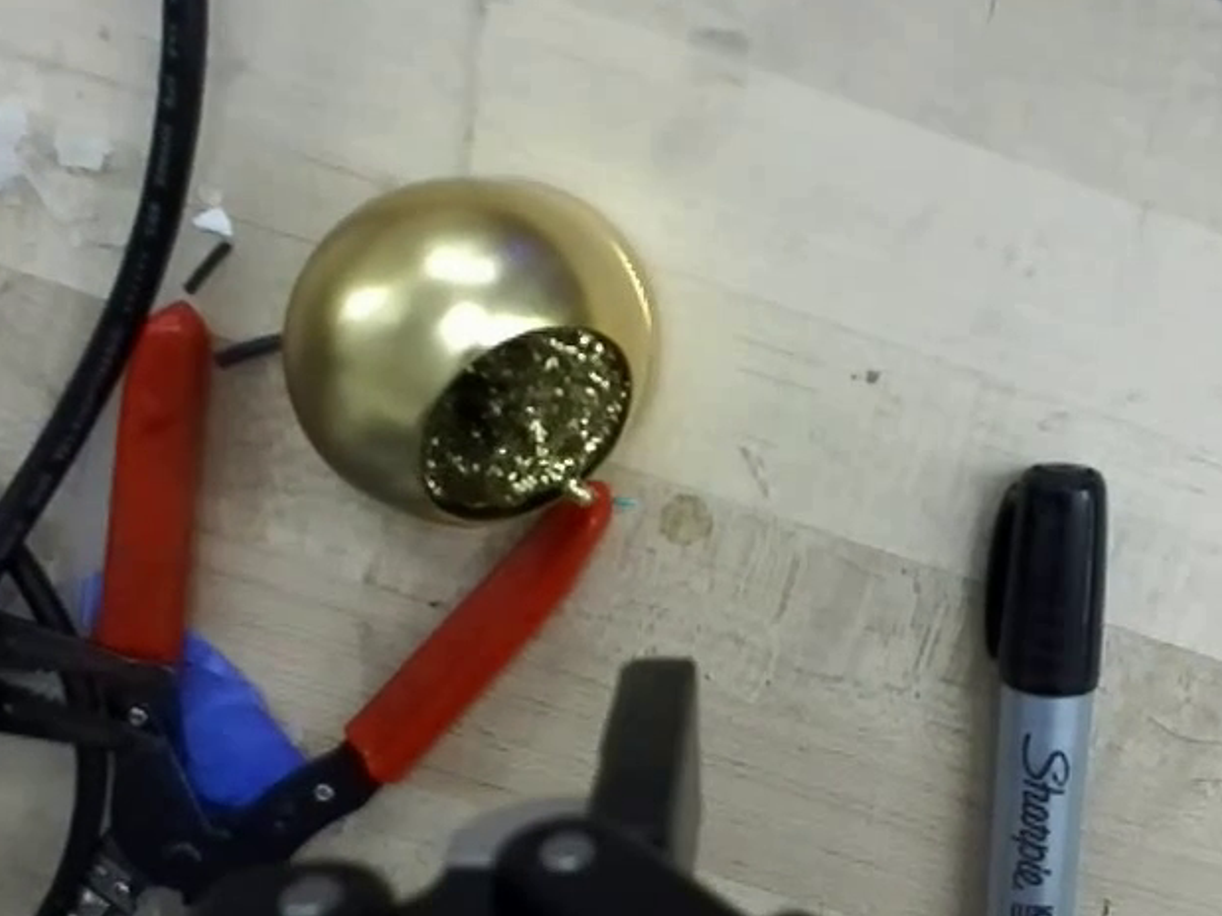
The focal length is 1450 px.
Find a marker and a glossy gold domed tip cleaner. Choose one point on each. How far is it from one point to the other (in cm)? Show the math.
Marker: pixel (1053, 518), depth: about 31.4 cm
Glossy gold domed tip cleaner: pixel (472, 301), depth: about 25.4 cm
Difference across the image: about 11.7 cm
Depth difference = 31.4 - 25.4 = 6.0 cm
Distance = sqrt(difference across the image^2 + depth difference^2) = sqrt(11.7^2 + 6.0^2) = 13.1 cm
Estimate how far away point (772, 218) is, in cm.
31.5
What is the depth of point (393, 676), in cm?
33.7
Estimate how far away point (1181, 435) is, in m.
0.328
